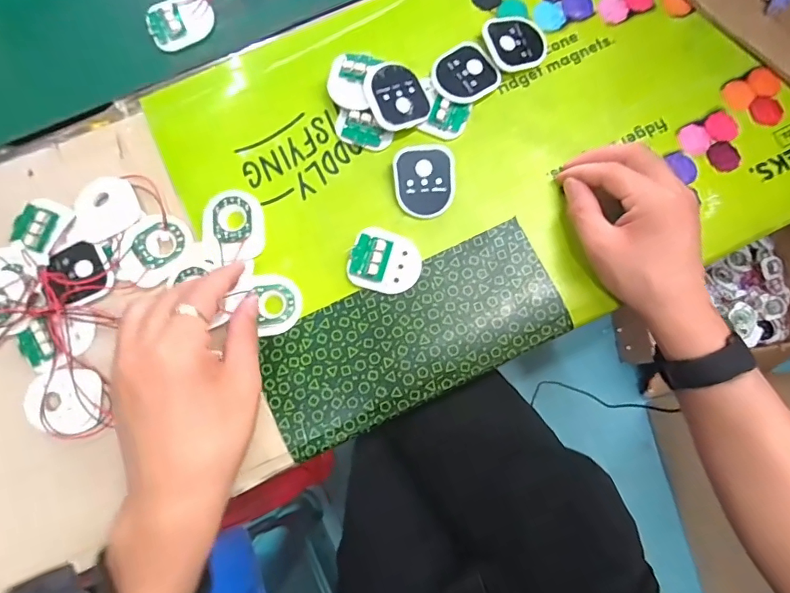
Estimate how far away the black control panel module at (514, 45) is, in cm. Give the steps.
Endpoints: (484, 43), (546, 43)
True size ≈ 5.4 cm
Size in pixels = 546 - 484 = 62 px
Focal length ≈ 450 px
Distance from the camera = focal length × true size / size in pixels = 450 × 5.4 / 62 = 39.2 cm
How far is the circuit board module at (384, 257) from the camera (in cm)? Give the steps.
Endpoints: (346, 263), (422, 262)
True size ≈ 6.1 cm
Size in pixels = √((422 - 346)² + (263 - 262)²) = 76 px
Distance from the camera = focal length × true size / size in pixels = 450 × 6.1 / 76 = 36.1 cm
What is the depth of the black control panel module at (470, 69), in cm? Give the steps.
Endpoints: (437, 91), (489, 58)
True size ≈ 5.2 cm
Size in pixels = √((489 - 437)² + (91 - 58)²) = 62 px
Distance from the camera = focal length × true size / size in pixels = 450 × 5.2 / 62 = 37.7 cm
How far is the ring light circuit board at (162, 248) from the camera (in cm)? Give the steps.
Endpoints: (138, 259), (181, 229)
True size ≈ 4.2 cm
Size in pixels = √((181 - 138)² + (259 - 229)²) = 52 px
Distance from the camera = focal length × true size / size in pixels = 450 × 4.2 / 52 = 36.3 cm
